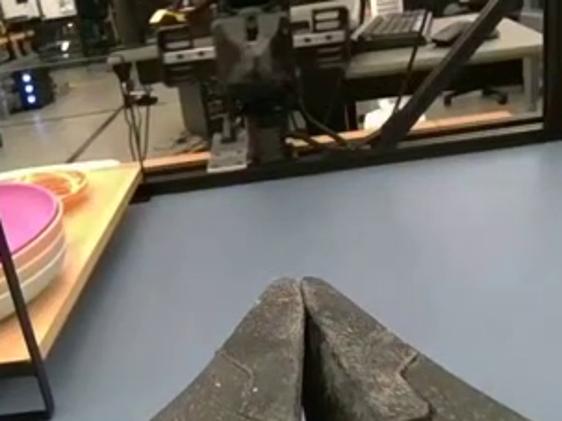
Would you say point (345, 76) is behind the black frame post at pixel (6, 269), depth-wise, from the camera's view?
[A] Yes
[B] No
A
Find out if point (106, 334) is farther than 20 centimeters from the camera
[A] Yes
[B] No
A
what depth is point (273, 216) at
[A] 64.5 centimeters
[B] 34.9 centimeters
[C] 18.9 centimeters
A
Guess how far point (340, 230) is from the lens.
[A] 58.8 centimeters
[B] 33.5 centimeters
A
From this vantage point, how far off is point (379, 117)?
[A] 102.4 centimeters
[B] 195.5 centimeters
A
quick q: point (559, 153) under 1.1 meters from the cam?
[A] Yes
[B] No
A
